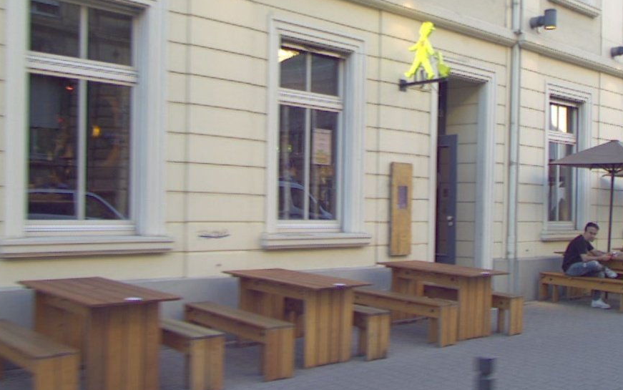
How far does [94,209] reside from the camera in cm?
848

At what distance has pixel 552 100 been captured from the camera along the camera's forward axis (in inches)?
513

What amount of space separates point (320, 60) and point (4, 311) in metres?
5.01

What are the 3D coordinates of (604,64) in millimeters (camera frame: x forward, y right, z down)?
(12976, 5294, -2265)

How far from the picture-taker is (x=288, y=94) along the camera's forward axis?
8570 mm

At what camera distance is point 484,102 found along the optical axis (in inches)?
436

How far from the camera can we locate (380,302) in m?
8.44

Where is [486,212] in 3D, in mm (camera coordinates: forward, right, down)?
(11053, 2721, 262)

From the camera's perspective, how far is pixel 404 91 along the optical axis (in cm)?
962

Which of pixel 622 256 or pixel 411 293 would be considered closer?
pixel 411 293

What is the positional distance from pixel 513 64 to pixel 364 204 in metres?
3.95

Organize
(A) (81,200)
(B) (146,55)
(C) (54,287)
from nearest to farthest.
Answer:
(C) (54,287) → (B) (146,55) → (A) (81,200)

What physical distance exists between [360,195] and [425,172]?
1.32 metres

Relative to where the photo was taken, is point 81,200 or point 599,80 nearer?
point 81,200

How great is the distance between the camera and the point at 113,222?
706cm

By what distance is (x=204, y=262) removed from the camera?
754 cm

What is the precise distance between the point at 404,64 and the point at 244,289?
3962 mm

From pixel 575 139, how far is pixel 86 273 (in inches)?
370

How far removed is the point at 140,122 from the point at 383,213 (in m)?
3.57

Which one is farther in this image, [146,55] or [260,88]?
[260,88]

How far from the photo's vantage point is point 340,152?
30.1 ft

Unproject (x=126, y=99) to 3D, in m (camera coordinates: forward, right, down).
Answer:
(7.55, -1.97, -0.97)

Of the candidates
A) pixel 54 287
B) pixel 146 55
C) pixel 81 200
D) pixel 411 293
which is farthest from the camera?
pixel 411 293
